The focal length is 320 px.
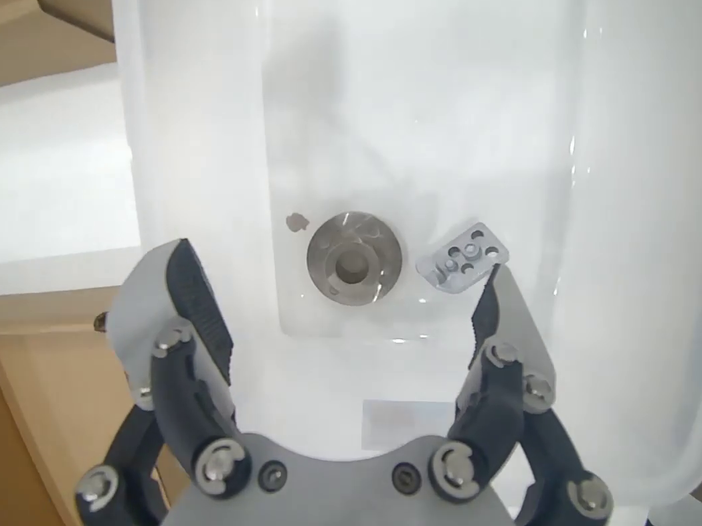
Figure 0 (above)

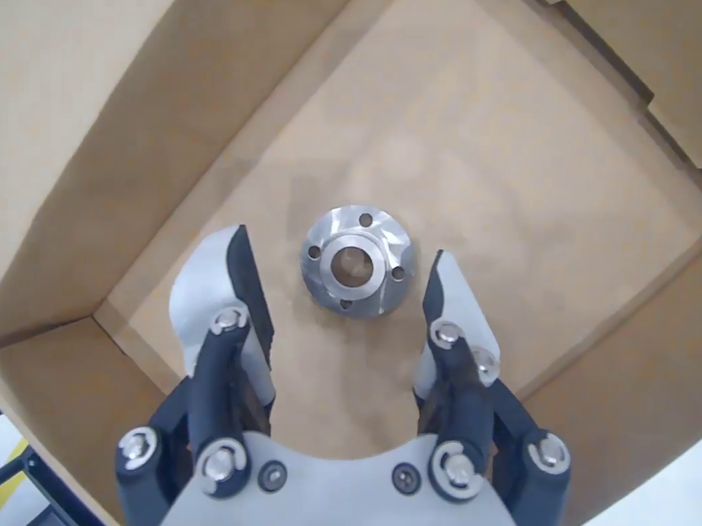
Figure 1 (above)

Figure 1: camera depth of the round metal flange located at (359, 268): 15.2 cm
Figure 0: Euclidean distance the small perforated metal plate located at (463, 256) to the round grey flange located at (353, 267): 6.2 cm
